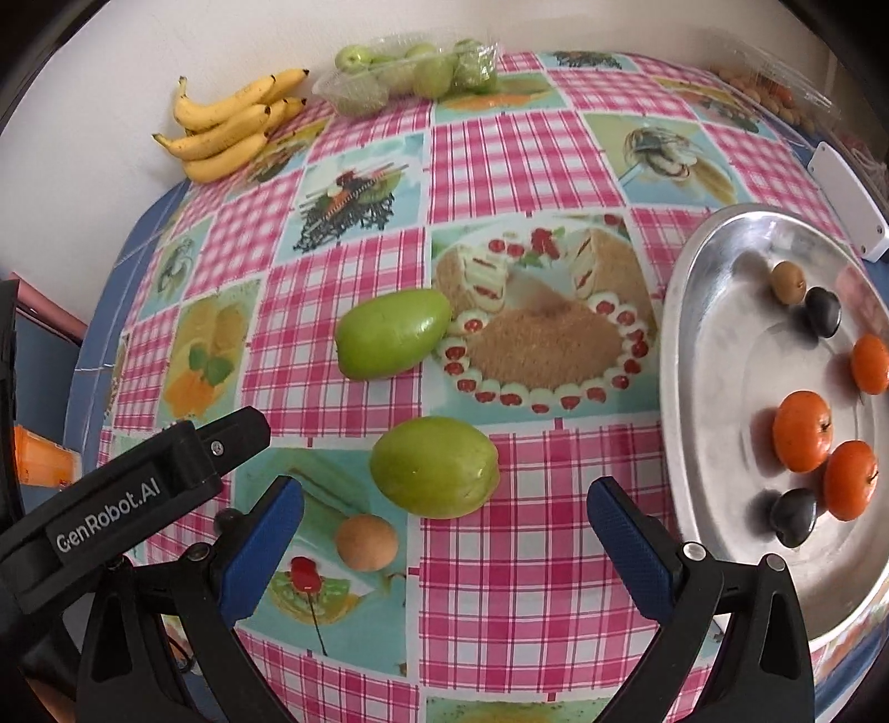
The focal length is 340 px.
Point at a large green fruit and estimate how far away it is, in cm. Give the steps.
Location: (433, 468)
Opposite edges: (434, 416), (434, 518)
Span in the image = 518 - 416 = 102 px
True span ~ 3.7 cm
Depth = focal length * true span / span in the image = 340 * 3.7 / 102 = 12.3 cm
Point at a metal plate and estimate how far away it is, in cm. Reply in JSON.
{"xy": [708, 390], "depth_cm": 12.3}
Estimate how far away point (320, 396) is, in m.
0.175
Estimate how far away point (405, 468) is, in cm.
12.0
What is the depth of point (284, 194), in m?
0.252
